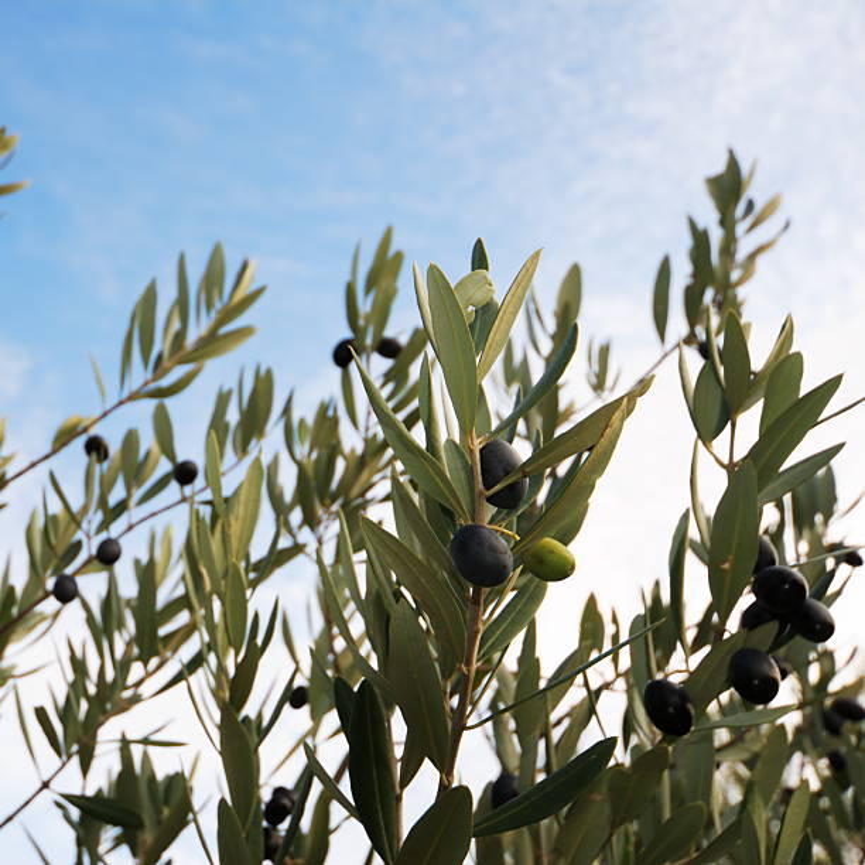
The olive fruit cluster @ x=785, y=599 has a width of 38 mm.
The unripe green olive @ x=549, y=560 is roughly 12 mm across.
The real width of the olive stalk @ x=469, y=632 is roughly 4 mm.
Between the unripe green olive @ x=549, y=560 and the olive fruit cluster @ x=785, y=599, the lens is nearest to the unripe green olive.
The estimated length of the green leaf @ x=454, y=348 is 48 mm.
